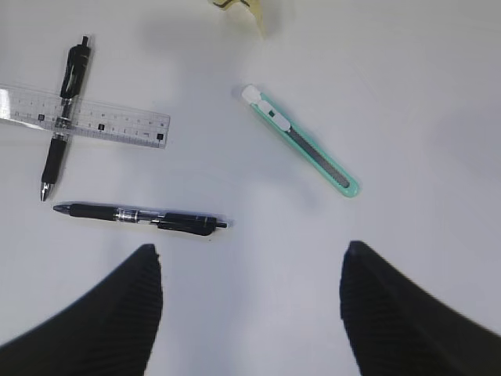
Q: my fingertips and the mint-green utility knife at <260, 102>: how far apart (centimeters)? Answer in JSON.
A: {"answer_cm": 21.7}
Q: How far are you from the pen at <199, 225>? Measure from the fingertips. [centimeters] Answer in JSON.
A: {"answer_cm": 20.2}
Q: how far to the ruler at <27, 107> from the fingertips
[centimeters] Answer in JSON.
A: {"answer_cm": 30.8}
